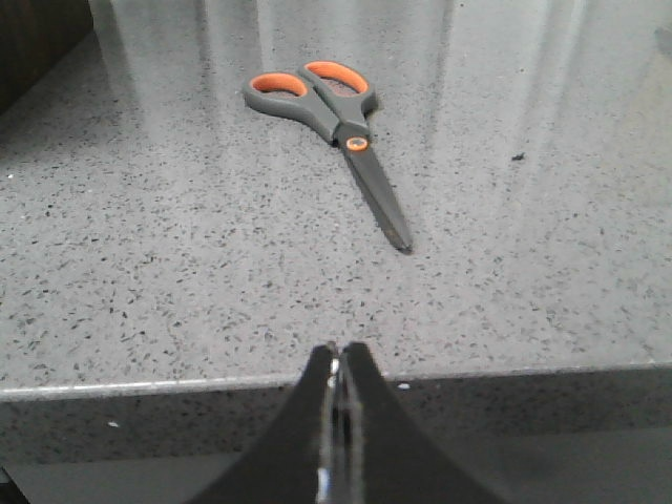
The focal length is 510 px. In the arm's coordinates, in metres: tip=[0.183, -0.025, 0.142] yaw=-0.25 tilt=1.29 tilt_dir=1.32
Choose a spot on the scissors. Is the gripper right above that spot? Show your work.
Scissors: at (334, 114)
Where the gripper would land: (344, 468)
Offset right in the image ≈ 0.001 m
Offset up in the image ≈ 0.202 m
Image right, in the arm's axes = (cos(yaw), sin(yaw)) = (cos(-0.25), sin(-0.25)) = (0.969, -0.247)
Image up, in the arm's axes = (-sin(yaw), cos(yaw)) = (0.247, 0.969)
Move = offset right × image right + offset up × image up = 0.001 × (0.969, -0.247) + 0.202 × (0.247, 0.969) = (0.051, 0.195) m
Target = tip + move = (0.183, -0.025) + (0.051, 0.195) = (0.234, 0.170) m
Length of the move = √(0.051² + 0.195²) = 0.202 m
Lined up (within 0.02 m)? 0.202 ≥ 0.02, so no
